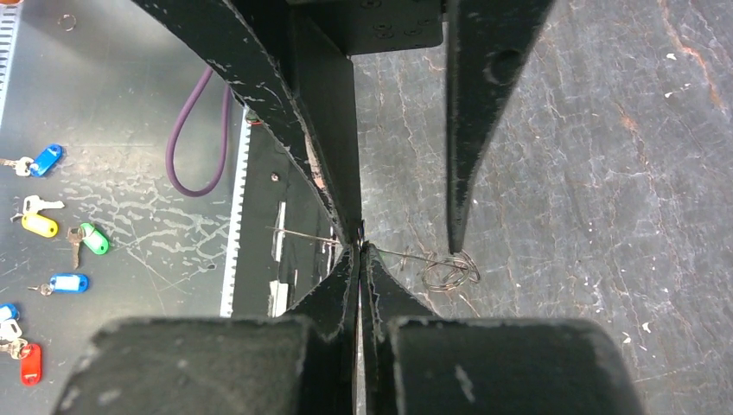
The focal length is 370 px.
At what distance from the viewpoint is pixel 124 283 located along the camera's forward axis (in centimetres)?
45.7

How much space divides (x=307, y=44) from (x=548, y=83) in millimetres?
423

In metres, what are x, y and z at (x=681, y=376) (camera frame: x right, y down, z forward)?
(0.338, 0.179, 0.396)

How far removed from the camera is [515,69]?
8.3 cm

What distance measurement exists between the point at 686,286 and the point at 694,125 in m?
0.18

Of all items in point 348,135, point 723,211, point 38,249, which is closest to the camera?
point 348,135

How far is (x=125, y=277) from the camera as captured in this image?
0.46 meters

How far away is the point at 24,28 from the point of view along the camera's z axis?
51.2cm

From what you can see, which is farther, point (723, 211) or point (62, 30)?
point (62, 30)

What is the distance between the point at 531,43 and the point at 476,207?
37.2 cm

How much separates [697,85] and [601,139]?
0.418 ft

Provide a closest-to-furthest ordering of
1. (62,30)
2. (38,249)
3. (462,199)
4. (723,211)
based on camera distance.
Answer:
(462,199), (723,211), (38,249), (62,30)

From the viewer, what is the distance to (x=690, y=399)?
15.45 inches

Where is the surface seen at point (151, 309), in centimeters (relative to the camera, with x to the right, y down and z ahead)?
(-25.8, 12.3, 45.0)

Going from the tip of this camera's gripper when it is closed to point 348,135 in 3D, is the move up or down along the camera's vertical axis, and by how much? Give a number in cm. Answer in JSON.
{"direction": "up", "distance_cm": 4.5}

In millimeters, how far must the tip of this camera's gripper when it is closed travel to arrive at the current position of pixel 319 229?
301

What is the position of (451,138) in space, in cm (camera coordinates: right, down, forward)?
(2.4, -1.9, 10.4)

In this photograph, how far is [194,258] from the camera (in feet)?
1.48

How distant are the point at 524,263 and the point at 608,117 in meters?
0.20

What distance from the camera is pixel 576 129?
435mm

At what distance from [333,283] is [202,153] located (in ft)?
1.40

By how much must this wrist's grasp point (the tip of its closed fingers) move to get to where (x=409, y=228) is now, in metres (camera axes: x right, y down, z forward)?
(0.054, 0.007, 0.289)

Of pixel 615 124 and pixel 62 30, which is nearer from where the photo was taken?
pixel 615 124

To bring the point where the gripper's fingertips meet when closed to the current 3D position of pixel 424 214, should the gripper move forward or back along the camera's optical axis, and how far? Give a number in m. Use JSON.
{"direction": "forward", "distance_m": 0.289}

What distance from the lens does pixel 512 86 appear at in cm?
8.8

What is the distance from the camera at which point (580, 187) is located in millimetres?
427

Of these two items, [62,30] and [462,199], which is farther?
[62,30]
